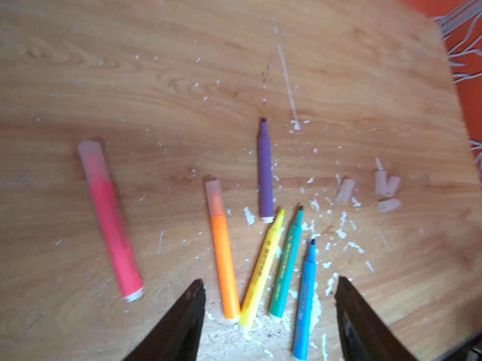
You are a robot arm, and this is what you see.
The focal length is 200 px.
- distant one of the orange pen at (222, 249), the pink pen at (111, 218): the orange pen
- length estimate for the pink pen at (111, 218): 13.4 cm
